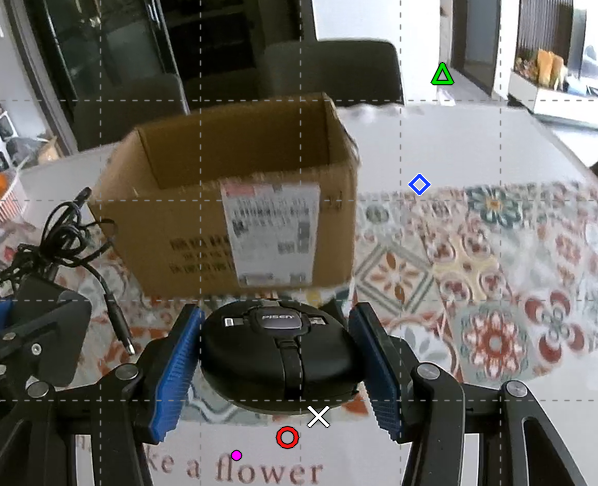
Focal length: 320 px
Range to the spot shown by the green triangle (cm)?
281.7
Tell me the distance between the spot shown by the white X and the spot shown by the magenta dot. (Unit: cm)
7.8
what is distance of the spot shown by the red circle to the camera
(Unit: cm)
23.7
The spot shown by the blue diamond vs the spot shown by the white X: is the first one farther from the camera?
yes
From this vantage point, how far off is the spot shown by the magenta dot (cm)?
22.6
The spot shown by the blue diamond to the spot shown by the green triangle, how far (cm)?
322.8
